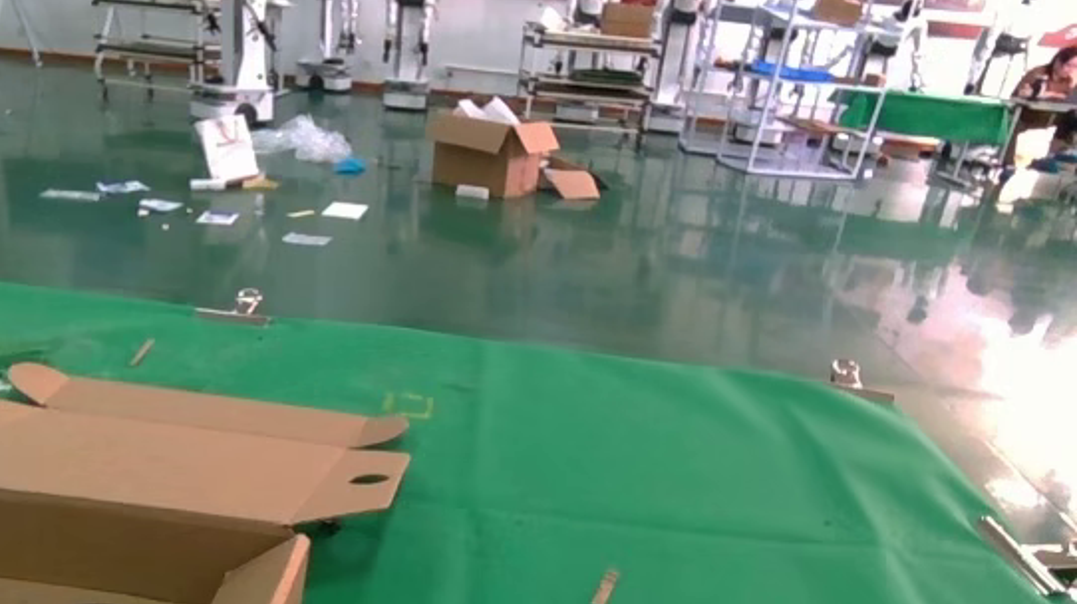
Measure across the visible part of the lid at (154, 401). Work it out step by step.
True size ~ 28.9 cm
Opposite edges: (11, 381), (396, 437)
Size in pixels = sqrt((396 - 11)**2 + (437 - 381)**2) = 389 px
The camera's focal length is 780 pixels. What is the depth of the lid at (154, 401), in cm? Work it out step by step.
Distance = focal length * true size / size in pixels = 780 * 28.9 / 389 = 57.9 cm
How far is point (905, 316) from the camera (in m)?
3.17
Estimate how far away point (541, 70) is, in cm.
566.4
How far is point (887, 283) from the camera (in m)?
3.51
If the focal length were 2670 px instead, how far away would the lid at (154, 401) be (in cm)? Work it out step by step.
Distance = focal length * true size / size in pixels = 2670 * 28.9 / 389 = 198.4 cm
